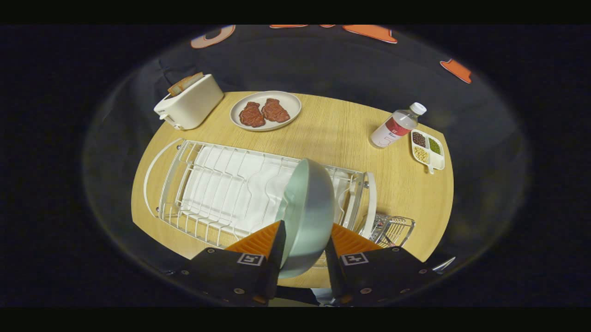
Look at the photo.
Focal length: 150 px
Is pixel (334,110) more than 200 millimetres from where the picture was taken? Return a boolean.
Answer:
true
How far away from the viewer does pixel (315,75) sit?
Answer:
386 millimetres
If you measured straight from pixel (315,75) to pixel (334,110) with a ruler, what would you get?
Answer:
157 millimetres
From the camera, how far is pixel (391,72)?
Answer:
280 millimetres
